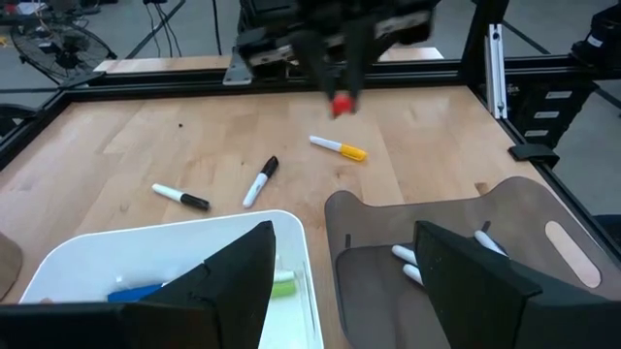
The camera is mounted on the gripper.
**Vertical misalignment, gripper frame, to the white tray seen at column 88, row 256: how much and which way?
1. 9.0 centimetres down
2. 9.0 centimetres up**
1. 9.0 centimetres down

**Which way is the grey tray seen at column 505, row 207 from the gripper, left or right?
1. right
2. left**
1. right

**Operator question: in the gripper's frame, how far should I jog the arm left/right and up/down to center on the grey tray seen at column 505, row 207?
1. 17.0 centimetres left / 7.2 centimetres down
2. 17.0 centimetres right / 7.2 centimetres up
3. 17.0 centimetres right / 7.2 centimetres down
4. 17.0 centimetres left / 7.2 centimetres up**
3. 17.0 centimetres right / 7.2 centimetres down

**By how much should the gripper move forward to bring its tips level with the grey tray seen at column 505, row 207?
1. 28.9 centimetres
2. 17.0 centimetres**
2. 17.0 centimetres

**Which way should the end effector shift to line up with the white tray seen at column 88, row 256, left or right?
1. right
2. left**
2. left

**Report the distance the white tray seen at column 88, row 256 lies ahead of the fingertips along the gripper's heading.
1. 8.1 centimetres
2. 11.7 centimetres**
2. 11.7 centimetres

